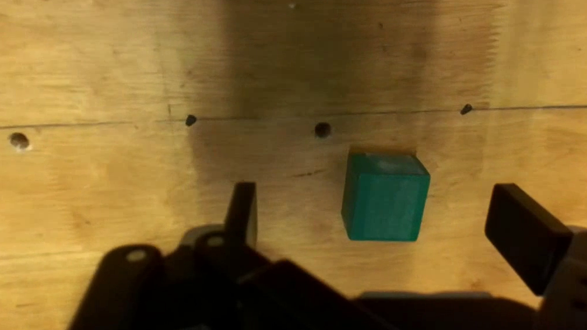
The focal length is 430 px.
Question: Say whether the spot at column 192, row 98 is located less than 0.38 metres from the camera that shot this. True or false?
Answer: True

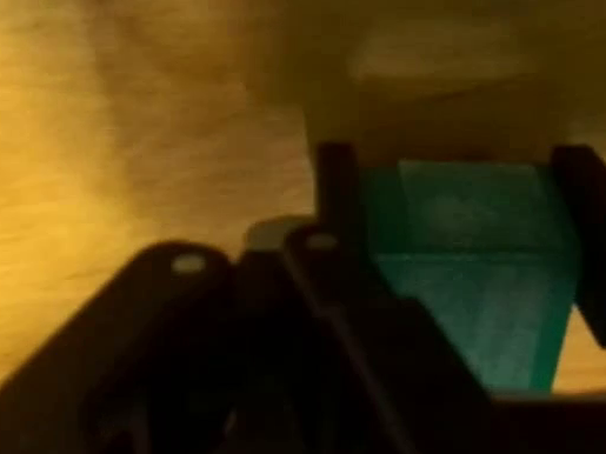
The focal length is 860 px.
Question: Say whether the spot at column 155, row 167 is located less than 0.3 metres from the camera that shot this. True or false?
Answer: True

